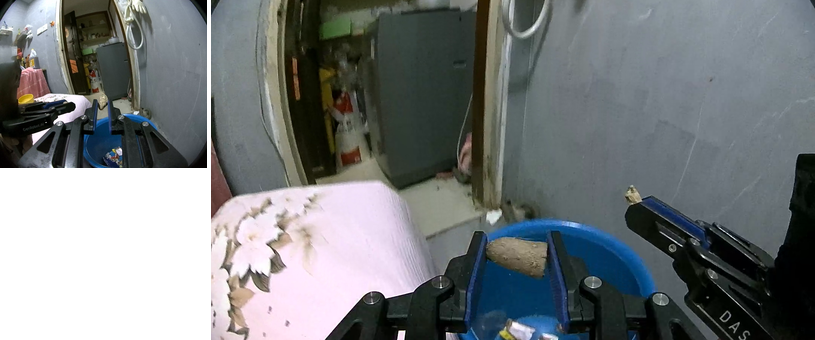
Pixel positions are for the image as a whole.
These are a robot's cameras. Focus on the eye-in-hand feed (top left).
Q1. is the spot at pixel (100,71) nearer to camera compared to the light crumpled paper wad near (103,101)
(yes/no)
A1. no

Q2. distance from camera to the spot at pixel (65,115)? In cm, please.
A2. 24 centimetres

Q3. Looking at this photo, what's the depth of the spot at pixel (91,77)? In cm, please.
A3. 166 centimetres

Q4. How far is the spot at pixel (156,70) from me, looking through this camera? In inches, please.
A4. 22 inches

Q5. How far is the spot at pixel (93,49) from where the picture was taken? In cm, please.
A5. 189 centimetres

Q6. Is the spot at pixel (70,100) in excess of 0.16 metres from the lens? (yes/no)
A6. yes

